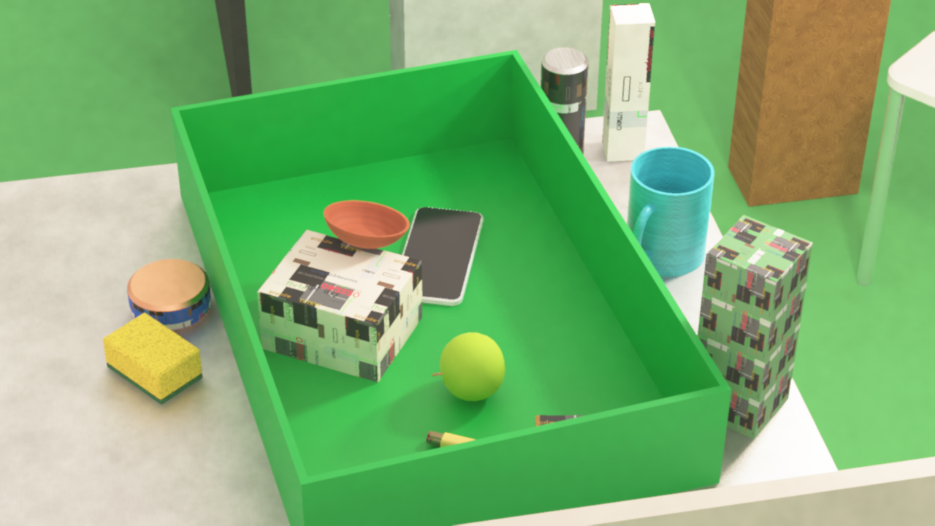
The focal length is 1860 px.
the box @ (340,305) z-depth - 1.83m.
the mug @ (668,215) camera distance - 1.95m.
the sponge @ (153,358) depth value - 1.83m.
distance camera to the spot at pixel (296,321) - 1.85m.
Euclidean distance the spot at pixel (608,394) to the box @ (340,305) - 0.28m.
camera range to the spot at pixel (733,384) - 1.78m.
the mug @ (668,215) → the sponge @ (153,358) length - 0.55m.
